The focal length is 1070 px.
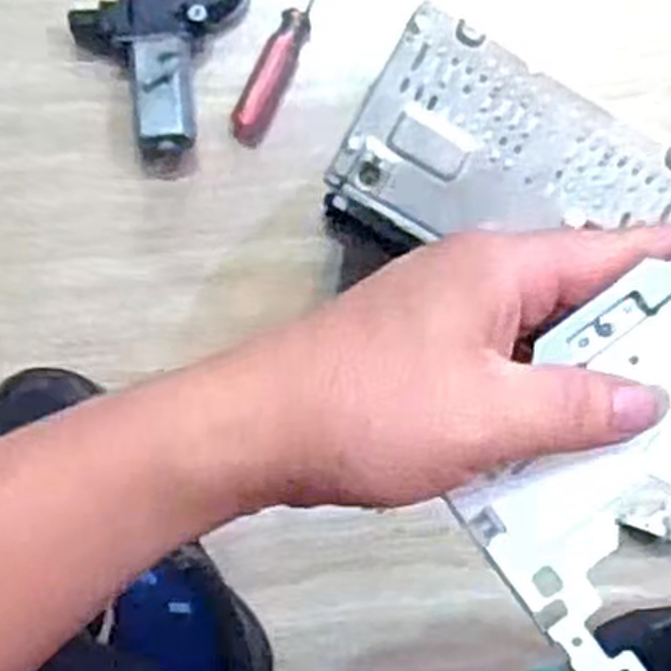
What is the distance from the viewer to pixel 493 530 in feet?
0.998

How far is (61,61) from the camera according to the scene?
0.758 m

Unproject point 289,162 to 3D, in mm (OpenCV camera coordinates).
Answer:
(-30, -114, 752)

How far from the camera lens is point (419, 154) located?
1.812ft

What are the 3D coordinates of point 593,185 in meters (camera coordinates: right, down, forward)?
(0.131, -0.074, 0.548)

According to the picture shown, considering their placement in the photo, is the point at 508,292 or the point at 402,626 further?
the point at 402,626

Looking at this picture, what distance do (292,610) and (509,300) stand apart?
0.481 m

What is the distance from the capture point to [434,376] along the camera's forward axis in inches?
10.64

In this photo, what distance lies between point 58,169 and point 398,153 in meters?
0.297

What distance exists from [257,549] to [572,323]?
1.484ft

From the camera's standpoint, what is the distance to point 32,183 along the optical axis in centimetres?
75.0

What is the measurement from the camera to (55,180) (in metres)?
0.751

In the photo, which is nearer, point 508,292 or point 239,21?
point 508,292

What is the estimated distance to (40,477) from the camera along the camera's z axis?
27.0cm

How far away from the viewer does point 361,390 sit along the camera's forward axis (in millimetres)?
271

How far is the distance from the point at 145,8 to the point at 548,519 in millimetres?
536

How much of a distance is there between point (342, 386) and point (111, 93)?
1.747ft

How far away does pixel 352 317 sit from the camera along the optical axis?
0.934 feet

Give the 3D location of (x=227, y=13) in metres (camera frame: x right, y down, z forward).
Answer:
(-0.070, -0.208, 0.748)

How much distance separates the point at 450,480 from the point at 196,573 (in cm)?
39.8
